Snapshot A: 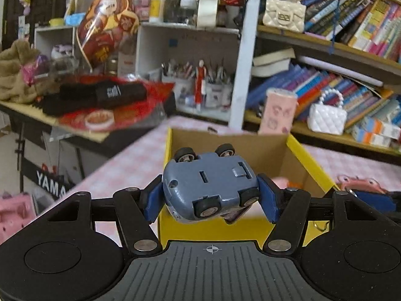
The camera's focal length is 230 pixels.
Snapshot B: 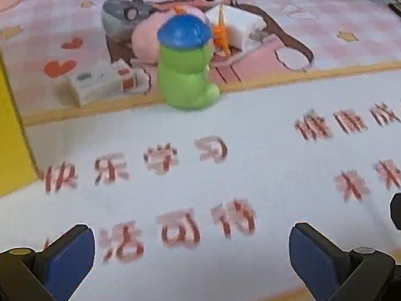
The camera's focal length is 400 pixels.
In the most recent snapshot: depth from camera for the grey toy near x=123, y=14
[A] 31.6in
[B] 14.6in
B
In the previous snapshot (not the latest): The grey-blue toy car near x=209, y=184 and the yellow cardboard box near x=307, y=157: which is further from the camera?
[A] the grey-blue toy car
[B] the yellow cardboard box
B
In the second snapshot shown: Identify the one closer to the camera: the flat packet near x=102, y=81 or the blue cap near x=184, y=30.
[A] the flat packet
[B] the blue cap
B
